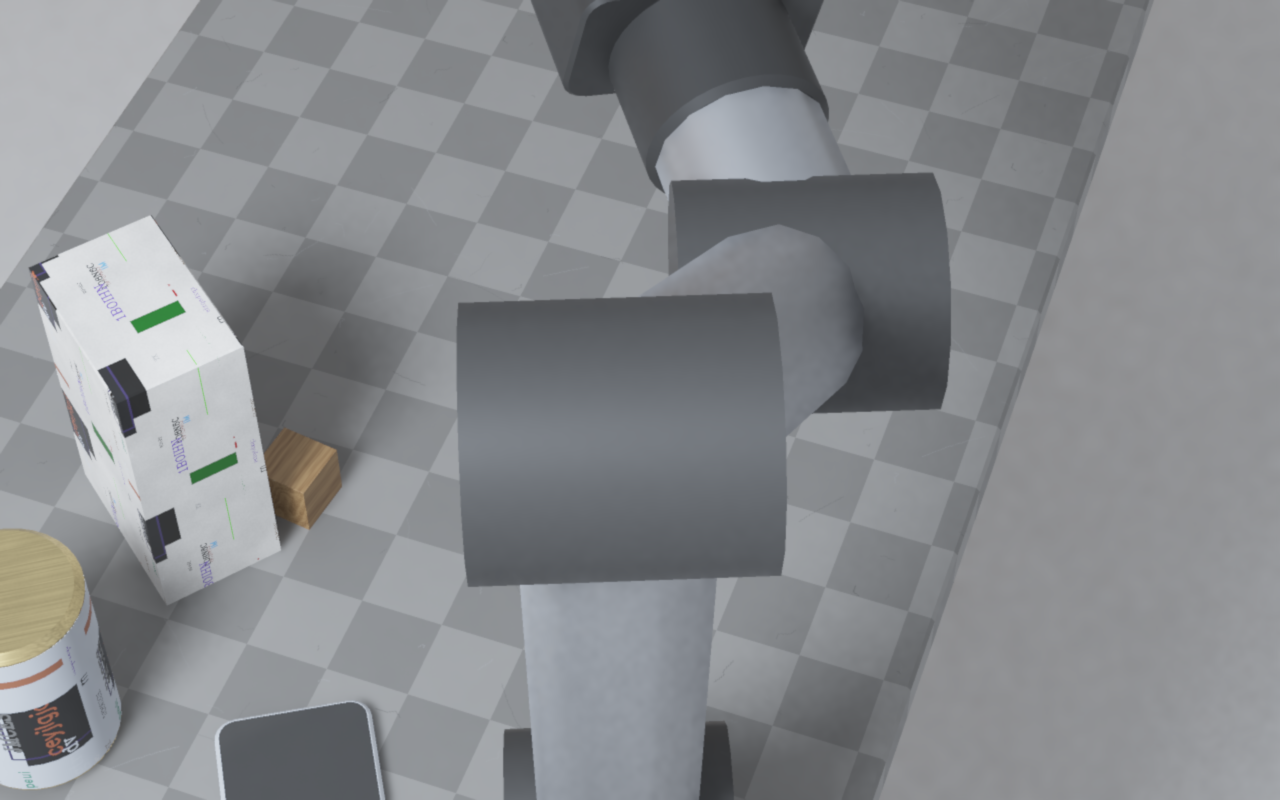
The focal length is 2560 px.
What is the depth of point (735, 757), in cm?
118.8
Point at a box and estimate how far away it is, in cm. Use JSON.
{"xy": [159, 406], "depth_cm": 113.7}
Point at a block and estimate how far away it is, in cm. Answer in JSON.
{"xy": [301, 477], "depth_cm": 125.2}
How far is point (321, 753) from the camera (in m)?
1.179
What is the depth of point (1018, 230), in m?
1.398
